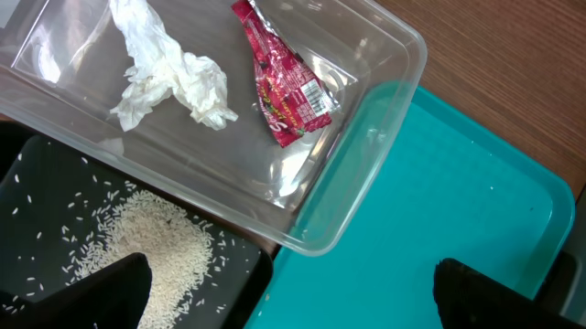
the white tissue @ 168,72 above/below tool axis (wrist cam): 3.4 cm up
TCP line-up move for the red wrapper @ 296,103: 0.3 cm right; 0.0 cm up
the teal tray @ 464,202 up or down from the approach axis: down
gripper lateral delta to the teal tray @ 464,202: 20.3 cm right
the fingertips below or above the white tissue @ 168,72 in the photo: below
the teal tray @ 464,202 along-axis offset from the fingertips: 22.6 cm
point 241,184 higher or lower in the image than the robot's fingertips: higher
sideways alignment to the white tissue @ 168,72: 10.2 cm left
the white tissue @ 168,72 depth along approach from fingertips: 17.9 cm
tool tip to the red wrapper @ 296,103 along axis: 21.1 cm
